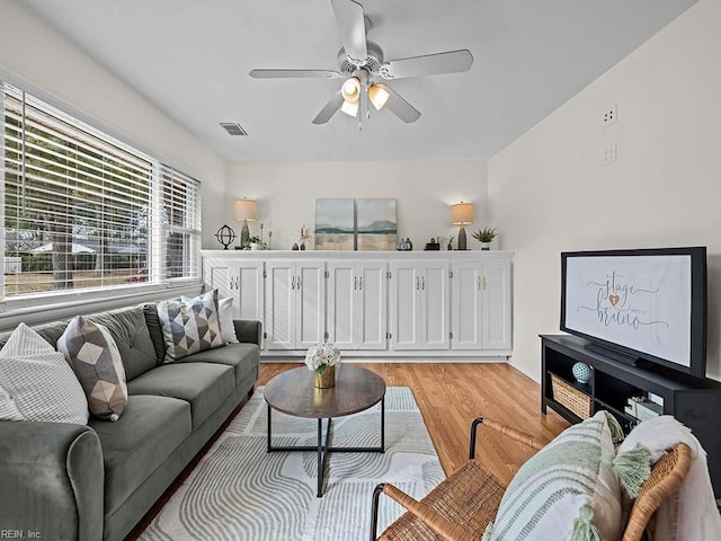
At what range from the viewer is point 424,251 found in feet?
13.0

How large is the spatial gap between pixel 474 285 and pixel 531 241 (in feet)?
2.62

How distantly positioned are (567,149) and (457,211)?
154 cm

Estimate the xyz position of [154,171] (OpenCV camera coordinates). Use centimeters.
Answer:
(-185, -89, 312)

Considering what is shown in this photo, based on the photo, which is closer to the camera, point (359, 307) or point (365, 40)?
point (365, 40)

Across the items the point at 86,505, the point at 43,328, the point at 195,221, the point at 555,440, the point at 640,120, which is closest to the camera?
the point at 555,440

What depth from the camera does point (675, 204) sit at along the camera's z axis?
1.93 m

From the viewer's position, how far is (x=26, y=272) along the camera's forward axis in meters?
1.90

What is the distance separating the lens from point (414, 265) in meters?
4.00

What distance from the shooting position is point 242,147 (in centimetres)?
392

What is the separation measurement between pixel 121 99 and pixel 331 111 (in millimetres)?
1583

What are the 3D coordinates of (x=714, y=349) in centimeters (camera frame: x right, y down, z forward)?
(178, 40, 174)

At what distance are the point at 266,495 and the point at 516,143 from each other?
3849 mm

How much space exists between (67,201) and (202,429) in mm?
1633

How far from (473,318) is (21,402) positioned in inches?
148

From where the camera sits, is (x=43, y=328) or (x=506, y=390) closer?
(x=43, y=328)

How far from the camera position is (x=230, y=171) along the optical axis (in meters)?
4.48

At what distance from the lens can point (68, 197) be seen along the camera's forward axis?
84.6 inches

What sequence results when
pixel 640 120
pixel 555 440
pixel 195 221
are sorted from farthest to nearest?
pixel 195 221 > pixel 640 120 > pixel 555 440

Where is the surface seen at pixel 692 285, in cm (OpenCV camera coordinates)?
(161, 7, 167)

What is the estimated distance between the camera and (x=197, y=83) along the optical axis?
255 centimetres

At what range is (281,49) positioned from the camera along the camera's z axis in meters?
2.14

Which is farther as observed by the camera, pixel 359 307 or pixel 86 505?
pixel 359 307
